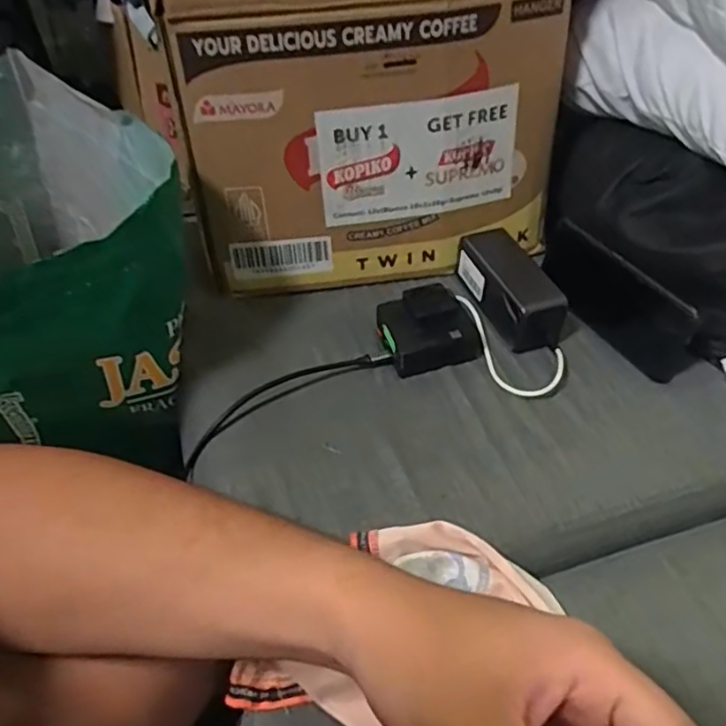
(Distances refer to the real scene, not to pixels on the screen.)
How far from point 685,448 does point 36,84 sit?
2.071ft

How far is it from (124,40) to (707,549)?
80.0cm

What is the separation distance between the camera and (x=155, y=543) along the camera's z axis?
282 mm

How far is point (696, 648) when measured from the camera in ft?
1.324

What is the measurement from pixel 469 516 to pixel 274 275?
311 mm

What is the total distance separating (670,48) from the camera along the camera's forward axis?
0.548m

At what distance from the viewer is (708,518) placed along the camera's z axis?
0.503 meters

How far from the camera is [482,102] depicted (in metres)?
0.576

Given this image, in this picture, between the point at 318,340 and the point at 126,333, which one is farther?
the point at 318,340

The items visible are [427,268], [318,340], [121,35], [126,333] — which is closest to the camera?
[126,333]

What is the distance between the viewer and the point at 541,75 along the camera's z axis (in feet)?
1.925

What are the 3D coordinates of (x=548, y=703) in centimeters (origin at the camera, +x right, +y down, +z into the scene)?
(6.1, 11.1, 21.0)

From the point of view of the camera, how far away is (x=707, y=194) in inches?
21.46

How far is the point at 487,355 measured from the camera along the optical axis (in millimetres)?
591

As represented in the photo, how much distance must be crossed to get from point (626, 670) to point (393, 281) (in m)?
0.503

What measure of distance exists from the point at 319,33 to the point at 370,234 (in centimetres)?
19.1

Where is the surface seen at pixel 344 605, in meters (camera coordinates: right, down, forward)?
(-0.007, 0.093, 0.248)

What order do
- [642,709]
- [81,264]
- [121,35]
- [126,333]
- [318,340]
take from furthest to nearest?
1. [121,35]
2. [318,340]
3. [126,333]
4. [81,264]
5. [642,709]

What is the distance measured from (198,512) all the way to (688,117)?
1.645 feet

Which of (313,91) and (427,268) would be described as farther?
(427,268)

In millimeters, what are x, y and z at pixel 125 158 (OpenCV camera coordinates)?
(-208, -179, 567)

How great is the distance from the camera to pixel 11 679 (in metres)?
0.333

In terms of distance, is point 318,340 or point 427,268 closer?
point 318,340
